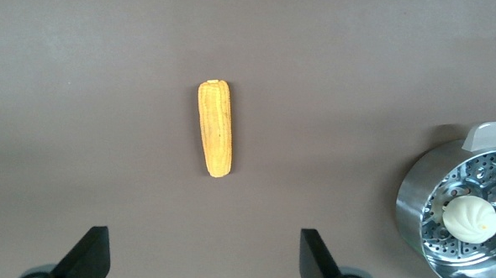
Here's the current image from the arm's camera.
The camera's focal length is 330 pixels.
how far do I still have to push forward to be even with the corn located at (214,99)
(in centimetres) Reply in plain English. The corn located at (214,99) lies ahead of the gripper tips, along the gripper axis, by 33.9 cm.
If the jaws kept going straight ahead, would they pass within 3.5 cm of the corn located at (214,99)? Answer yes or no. no
